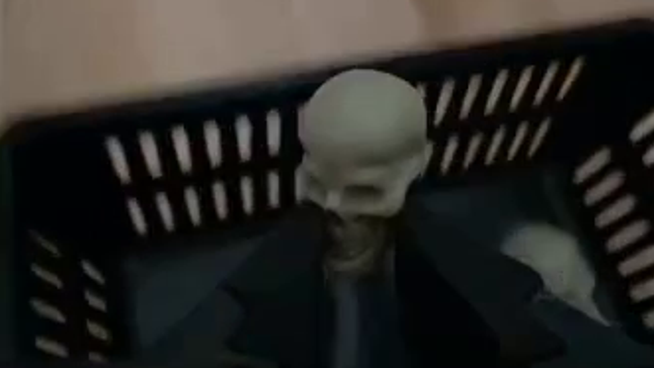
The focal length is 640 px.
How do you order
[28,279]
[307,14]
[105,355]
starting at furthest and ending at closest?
[307,14], [105,355], [28,279]

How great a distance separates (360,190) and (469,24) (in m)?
0.126

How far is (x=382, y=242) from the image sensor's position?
115 millimetres

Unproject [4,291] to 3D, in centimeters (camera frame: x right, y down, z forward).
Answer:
(-5.6, 1.9, 11.2)

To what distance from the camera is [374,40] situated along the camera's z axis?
208mm

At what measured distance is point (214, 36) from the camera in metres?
0.201

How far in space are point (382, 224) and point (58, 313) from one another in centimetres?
6.6

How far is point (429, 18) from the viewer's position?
0.703ft

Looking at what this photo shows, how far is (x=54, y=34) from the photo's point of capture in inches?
7.68

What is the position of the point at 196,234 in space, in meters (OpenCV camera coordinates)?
(-0.035, 0.013, 0.170)

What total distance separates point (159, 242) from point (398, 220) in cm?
8.6

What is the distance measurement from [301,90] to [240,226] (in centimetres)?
5.2

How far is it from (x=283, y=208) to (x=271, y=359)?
0.115 meters

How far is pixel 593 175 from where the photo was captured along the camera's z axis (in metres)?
0.180

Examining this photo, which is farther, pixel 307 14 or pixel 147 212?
pixel 307 14

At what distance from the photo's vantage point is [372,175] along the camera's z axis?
109 millimetres

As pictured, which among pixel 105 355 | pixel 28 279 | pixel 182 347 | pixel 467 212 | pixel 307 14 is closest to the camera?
pixel 182 347

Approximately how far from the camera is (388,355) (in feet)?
0.510

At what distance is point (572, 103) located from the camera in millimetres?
172

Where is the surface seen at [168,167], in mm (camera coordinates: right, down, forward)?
(-36, -4, 145)

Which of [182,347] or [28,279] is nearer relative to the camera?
[182,347]

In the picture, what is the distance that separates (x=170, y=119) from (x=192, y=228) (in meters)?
0.042

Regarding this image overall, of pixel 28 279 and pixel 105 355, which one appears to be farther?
pixel 105 355
